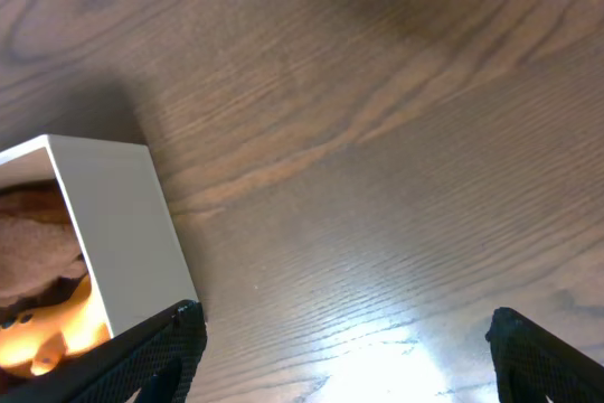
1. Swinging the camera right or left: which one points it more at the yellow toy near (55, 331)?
left
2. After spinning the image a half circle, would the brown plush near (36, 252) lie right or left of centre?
right
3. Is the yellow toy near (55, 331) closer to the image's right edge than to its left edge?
no
